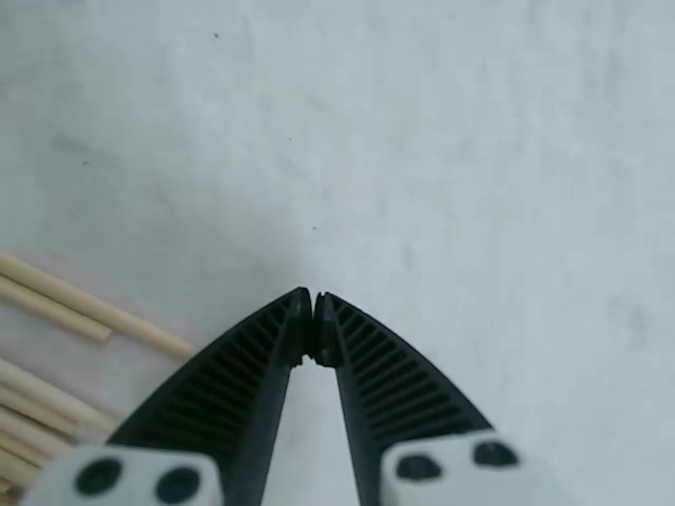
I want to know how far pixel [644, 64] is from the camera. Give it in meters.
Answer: ~0.146m.
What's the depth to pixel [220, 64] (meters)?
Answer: ~0.138m.
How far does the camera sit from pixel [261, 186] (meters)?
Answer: ~0.141m.
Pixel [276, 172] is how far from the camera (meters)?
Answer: ~0.141m.
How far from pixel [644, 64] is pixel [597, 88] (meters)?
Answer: ~0.017m.
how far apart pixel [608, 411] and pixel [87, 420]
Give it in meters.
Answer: ~0.160m.
